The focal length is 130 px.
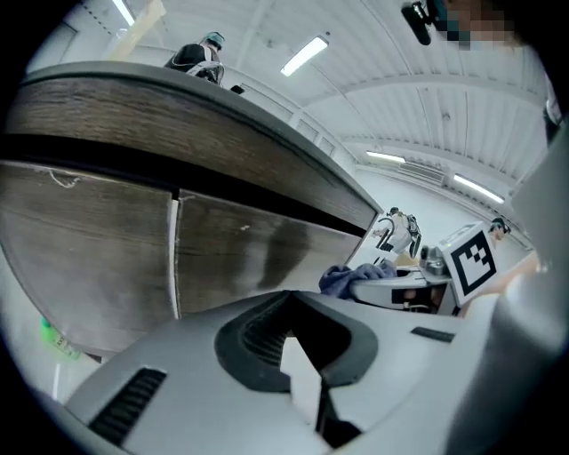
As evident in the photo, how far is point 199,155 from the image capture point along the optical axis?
91 millimetres

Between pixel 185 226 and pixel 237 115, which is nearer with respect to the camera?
pixel 237 115

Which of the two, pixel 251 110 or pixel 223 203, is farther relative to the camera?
pixel 223 203

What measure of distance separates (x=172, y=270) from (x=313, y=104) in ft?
13.008

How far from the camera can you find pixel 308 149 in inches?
5.27

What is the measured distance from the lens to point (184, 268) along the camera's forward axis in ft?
0.448

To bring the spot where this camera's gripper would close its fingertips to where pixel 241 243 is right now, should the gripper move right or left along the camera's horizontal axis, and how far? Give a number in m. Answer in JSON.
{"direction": "left", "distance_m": 0.064}

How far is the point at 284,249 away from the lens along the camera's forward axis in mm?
200

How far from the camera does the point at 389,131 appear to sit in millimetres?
2260

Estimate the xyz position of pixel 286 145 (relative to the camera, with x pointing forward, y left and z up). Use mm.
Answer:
(122, 0, 82)

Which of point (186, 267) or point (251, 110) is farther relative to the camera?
point (186, 267)

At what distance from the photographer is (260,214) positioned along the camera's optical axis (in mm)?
154

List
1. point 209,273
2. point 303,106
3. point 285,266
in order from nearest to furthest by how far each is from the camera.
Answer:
point 209,273 < point 285,266 < point 303,106

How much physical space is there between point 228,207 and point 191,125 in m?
0.082

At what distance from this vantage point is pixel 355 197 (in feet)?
0.722

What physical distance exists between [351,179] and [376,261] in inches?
51.57

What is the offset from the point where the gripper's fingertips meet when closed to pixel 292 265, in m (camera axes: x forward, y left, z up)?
(0.121, -0.001, -0.014)

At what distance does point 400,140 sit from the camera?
2.332 m

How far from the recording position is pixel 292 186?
5.90 inches

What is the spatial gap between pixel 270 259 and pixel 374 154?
4361 millimetres

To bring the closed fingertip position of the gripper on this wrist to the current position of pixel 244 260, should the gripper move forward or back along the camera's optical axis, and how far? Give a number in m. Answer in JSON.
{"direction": "forward", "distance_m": 0.065}

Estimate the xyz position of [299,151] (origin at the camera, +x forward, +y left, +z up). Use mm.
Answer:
(131, -13, 80)

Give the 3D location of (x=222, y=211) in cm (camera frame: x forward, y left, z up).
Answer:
(13.0, 6.6, 1.7)

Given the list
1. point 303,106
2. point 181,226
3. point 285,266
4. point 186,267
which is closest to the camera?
point 181,226

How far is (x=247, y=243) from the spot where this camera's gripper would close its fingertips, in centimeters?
8.6

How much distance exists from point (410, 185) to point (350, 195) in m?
4.871

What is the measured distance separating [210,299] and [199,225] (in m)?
0.135
